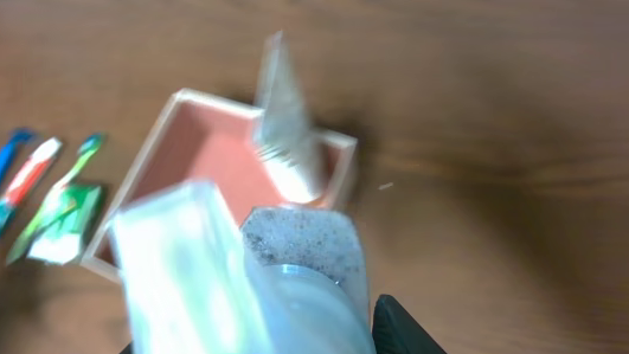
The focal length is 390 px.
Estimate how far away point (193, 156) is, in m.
0.464
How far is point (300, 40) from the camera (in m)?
0.498
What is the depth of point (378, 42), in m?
0.476
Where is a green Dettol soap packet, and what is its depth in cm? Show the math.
Position in the image: (59, 244)
Edges: (48, 262), (93, 185)
Size in pixels = √((93 - 48)² + (262 - 185)²) = 89 px
True size ≈ 9.8 cm
Depth = focal length · true size / size in pixels = 390 · 9.8 / 89 = 42.9 cm
